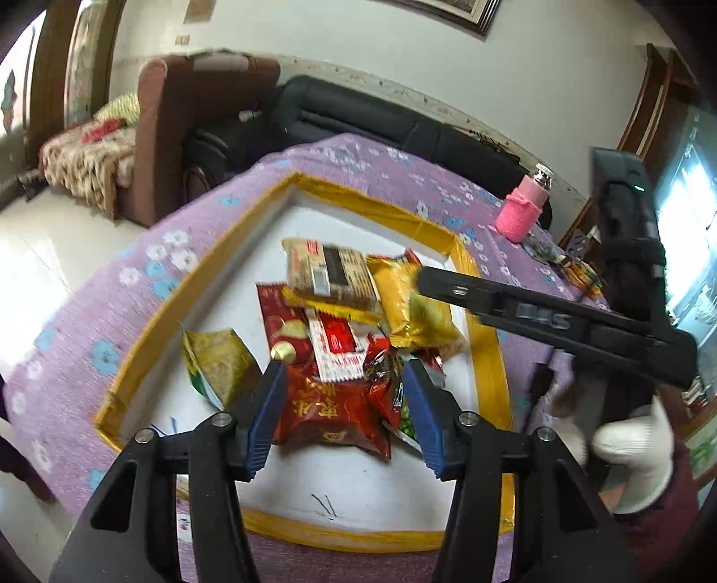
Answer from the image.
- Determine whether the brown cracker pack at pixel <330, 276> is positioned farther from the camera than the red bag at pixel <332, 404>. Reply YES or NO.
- YES
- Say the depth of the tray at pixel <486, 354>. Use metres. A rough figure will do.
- roughly 0.21m
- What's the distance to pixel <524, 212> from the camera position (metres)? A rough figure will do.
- roughly 0.47m
